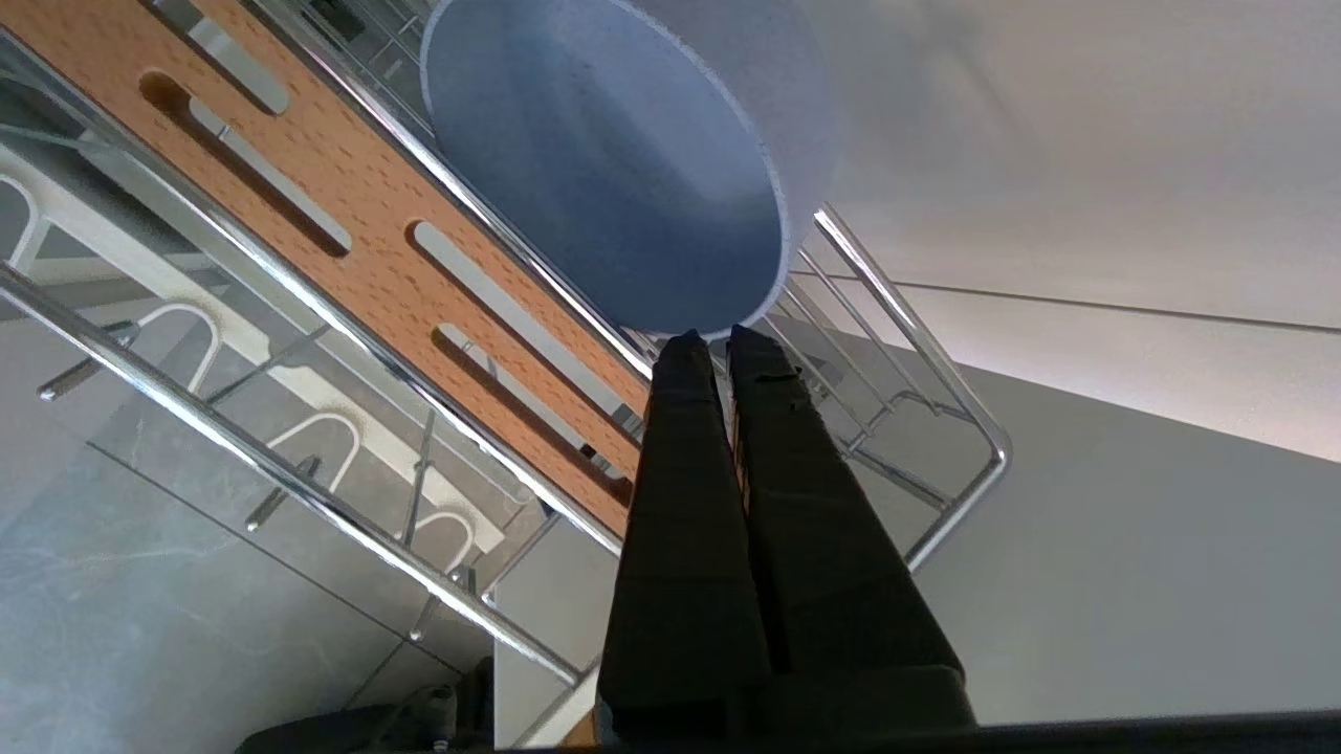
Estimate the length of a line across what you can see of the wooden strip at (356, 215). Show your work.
Physical size ≈ 4.4 cm
Edges: (306, 276), (402, 160)
Size in the image = √((402 − 306)² + (276 − 160)²) = 151 px
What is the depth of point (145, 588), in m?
0.701
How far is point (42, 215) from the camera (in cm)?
25.0
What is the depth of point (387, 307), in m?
0.207
